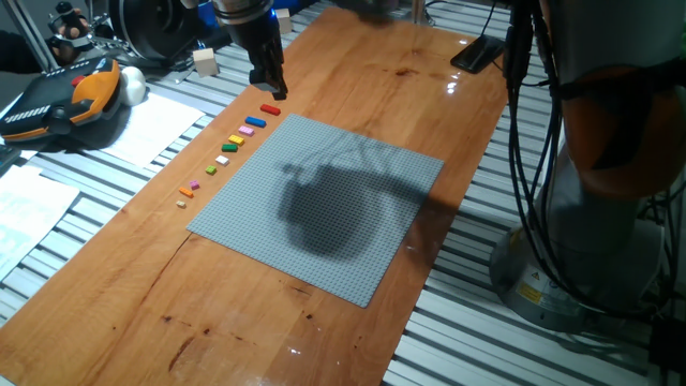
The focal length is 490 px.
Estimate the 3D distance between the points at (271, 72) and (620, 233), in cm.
55.4
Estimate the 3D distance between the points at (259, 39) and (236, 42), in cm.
3.9
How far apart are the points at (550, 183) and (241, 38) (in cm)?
48.8
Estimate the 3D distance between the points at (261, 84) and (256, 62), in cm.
3.4
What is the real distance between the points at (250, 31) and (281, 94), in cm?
14.2
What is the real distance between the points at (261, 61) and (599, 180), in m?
0.489
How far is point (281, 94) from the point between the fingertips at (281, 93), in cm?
2.5
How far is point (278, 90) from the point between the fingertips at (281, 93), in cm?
3.4
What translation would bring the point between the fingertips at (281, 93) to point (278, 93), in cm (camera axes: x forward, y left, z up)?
-3.5, 0.1, -0.7
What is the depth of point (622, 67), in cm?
46.4
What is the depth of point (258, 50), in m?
0.734
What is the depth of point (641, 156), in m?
0.483
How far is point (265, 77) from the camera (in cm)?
74.5
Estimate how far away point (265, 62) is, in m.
0.753
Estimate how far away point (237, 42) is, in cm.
72.8
